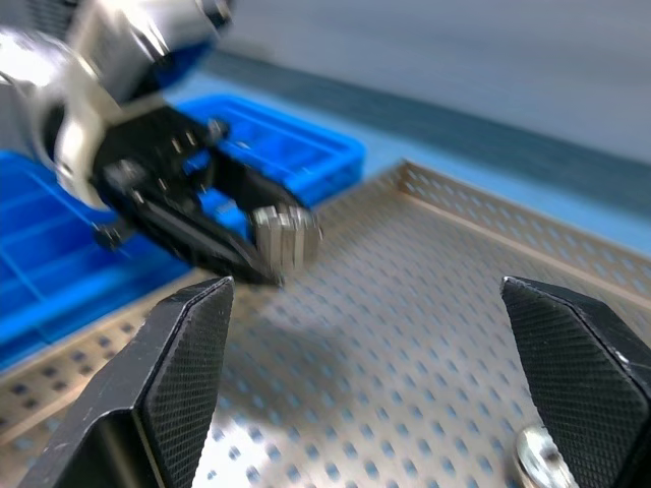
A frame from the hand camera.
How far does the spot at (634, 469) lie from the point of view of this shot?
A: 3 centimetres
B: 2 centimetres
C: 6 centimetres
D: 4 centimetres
C

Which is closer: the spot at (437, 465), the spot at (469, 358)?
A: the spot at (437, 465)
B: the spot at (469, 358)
A

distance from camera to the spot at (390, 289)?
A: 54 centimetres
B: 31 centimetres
B

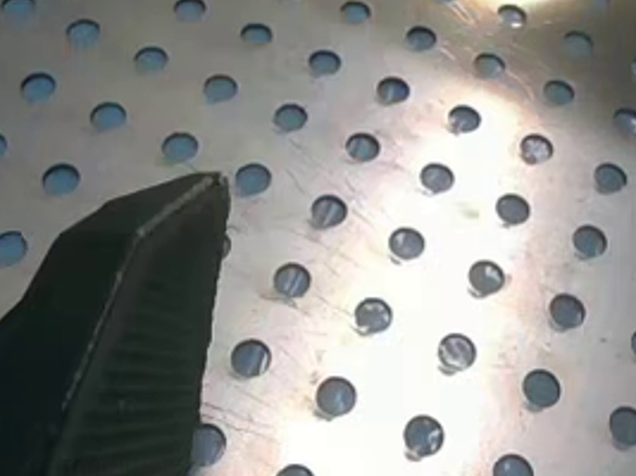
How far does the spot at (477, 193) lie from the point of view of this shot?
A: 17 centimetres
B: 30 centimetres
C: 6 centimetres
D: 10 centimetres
A

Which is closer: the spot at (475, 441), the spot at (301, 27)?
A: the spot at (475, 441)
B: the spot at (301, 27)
A

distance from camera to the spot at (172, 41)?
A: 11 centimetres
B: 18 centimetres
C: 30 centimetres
B

